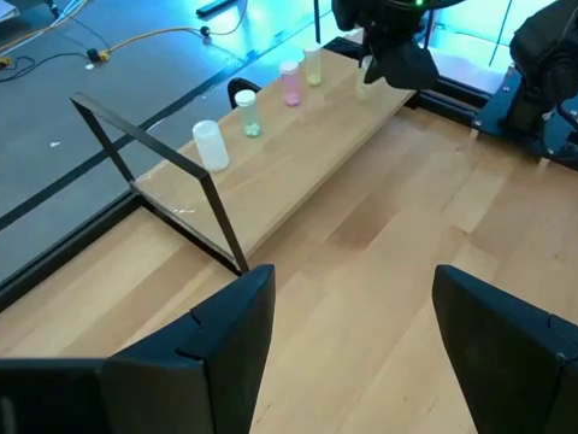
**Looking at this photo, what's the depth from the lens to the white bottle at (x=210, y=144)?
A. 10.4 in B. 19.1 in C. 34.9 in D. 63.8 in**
B

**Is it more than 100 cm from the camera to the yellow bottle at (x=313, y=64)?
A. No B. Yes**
A

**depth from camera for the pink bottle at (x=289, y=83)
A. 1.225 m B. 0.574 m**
B

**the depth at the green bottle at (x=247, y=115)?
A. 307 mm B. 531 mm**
B

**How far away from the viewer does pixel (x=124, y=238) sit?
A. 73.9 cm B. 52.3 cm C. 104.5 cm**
B

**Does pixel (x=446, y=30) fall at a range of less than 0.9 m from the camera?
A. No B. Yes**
A

